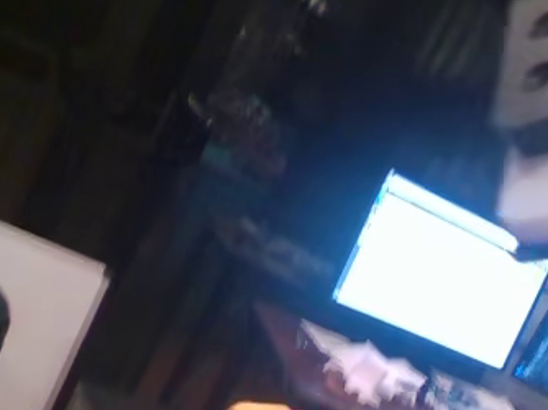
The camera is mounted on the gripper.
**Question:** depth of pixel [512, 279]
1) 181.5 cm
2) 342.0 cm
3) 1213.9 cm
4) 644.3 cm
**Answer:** 1

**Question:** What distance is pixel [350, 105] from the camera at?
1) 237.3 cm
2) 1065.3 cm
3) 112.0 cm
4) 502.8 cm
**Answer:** 1

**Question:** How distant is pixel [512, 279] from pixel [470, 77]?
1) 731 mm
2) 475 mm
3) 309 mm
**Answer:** 1

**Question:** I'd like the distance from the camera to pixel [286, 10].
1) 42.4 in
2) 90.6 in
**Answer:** 2

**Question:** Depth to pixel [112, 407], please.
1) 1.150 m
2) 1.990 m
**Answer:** 2

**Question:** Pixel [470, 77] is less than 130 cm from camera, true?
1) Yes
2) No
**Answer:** 2

